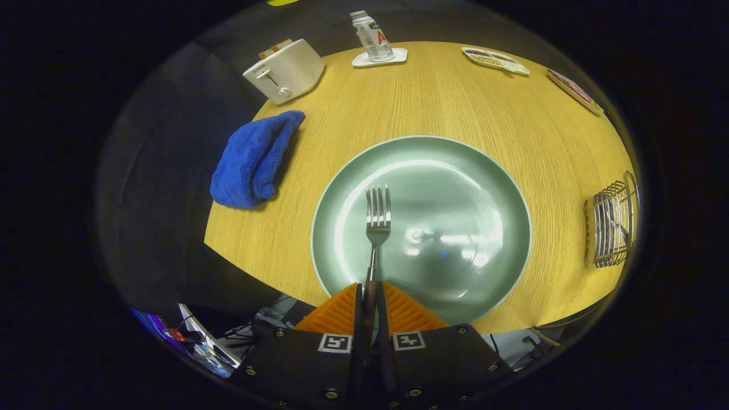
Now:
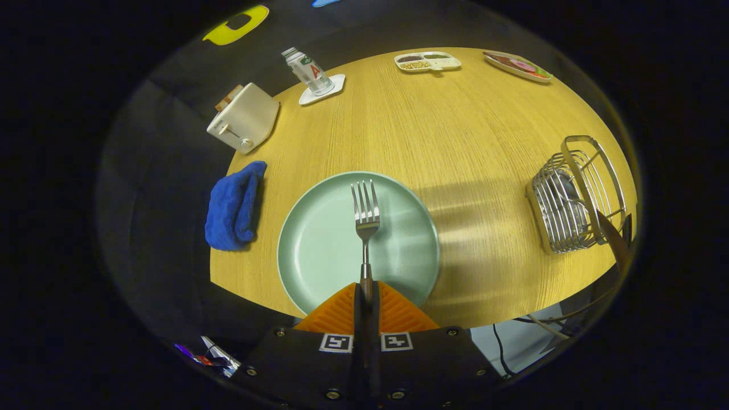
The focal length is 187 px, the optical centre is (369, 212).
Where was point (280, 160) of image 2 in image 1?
[323, 114]
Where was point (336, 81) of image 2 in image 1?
[398, 53]
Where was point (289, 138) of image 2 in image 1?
[338, 94]
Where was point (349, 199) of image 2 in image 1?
[424, 167]
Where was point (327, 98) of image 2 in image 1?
[387, 65]
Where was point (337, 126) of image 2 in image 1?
[403, 91]
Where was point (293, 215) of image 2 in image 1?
[345, 173]
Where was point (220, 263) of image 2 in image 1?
[221, 222]
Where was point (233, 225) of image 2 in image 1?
[251, 176]
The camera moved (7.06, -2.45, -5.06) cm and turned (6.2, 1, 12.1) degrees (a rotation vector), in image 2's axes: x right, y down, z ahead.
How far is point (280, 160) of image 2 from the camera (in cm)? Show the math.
In image 1: (323, 114)
Lens distortion: too large to triangulate
Estimated depth ≈ 37.8 cm
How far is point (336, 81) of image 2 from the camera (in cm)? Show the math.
In image 1: (398, 53)
Lens distortion: too large to triangulate
Estimated depth ≈ 42.8 cm
